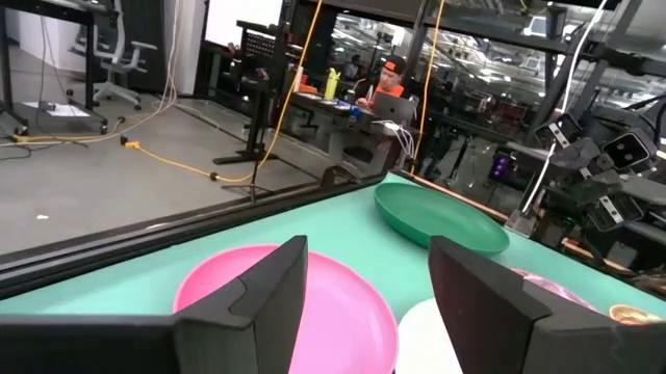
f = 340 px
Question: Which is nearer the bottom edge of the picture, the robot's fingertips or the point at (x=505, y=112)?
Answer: the robot's fingertips

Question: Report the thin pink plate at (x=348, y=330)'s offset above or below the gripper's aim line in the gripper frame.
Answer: down by 0.17 meters

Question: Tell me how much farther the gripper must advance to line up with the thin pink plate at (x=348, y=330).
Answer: 0.15 meters

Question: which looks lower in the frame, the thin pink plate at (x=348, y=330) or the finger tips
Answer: the thin pink plate at (x=348, y=330)

